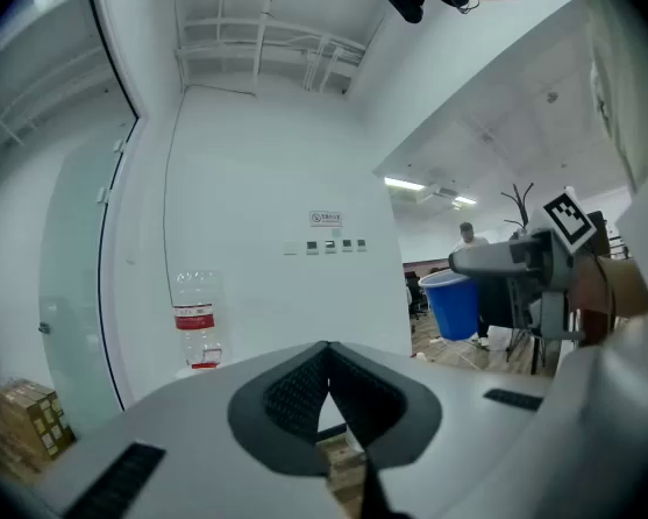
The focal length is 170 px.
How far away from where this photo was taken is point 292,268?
3.684 ft

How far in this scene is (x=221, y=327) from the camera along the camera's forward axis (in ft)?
2.354

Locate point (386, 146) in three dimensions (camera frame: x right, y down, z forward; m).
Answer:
(0.547, -0.980, 1.319)

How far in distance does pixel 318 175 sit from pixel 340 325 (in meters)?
1.135

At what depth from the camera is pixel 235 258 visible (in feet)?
3.297

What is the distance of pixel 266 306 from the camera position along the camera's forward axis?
103.3 centimetres

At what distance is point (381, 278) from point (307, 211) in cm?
76.4

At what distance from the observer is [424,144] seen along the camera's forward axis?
1176 millimetres

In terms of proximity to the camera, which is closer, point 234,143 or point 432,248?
point 234,143

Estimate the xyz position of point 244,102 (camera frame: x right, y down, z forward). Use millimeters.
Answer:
(-694, -1390, 1160)

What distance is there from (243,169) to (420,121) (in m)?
1.310

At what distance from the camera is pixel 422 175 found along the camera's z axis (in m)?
3.505

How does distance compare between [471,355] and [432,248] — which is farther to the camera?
[432,248]

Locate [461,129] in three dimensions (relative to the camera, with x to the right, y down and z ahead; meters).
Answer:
(2.423, -2.265, 2.196)

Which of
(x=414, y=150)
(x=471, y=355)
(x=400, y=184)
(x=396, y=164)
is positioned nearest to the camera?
(x=414, y=150)

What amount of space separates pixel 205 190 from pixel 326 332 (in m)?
1.252

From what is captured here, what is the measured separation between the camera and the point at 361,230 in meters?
1.349

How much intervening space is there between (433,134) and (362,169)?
0.660 meters

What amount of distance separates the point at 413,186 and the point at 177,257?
4.076 m

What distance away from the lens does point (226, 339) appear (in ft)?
3.001

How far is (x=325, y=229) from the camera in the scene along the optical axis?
1.242 metres

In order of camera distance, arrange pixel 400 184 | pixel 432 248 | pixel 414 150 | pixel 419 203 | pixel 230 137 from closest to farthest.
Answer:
1. pixel 230 137
2. pixel 414 150
3. pixel 400 184
4. pixel 419 203
5. pixel 432 248
